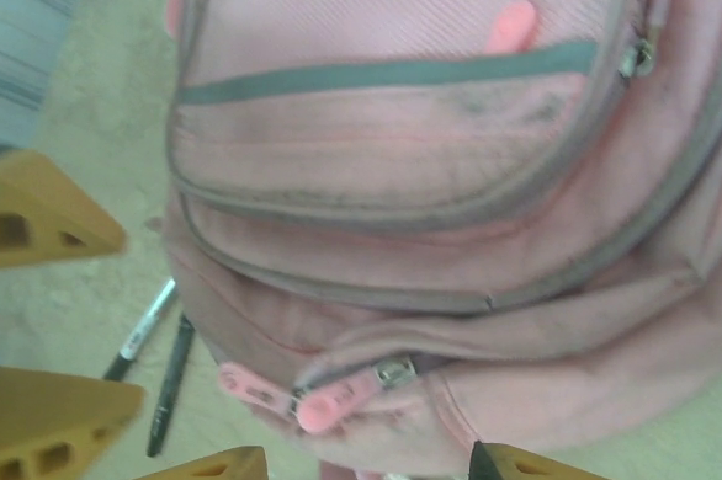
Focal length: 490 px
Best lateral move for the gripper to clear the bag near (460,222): left.
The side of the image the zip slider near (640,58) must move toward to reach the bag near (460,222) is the left.
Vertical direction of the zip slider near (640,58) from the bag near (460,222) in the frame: up
